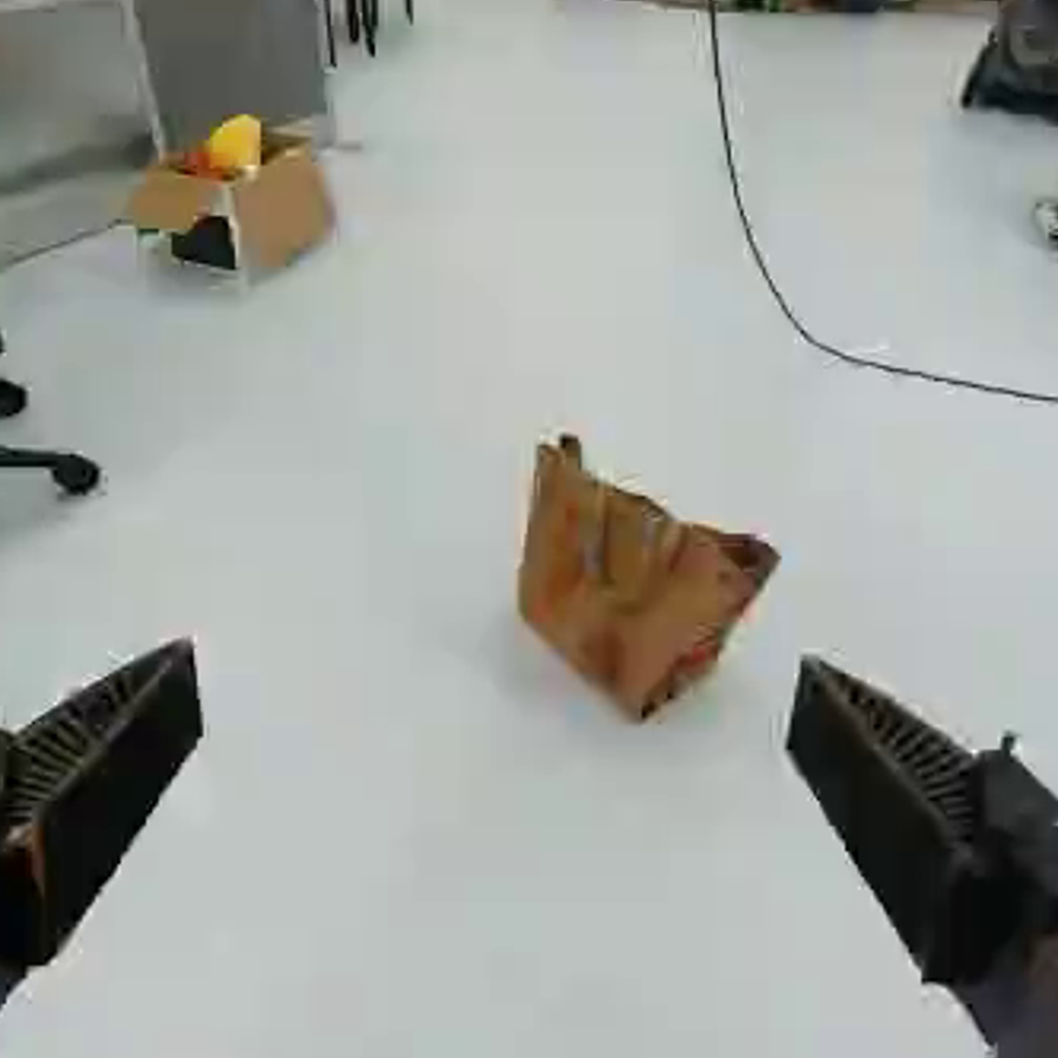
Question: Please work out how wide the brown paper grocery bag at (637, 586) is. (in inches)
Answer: Roughly 12.9 in.

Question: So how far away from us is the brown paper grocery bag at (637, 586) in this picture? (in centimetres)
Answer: Roughly 105.3 cm.

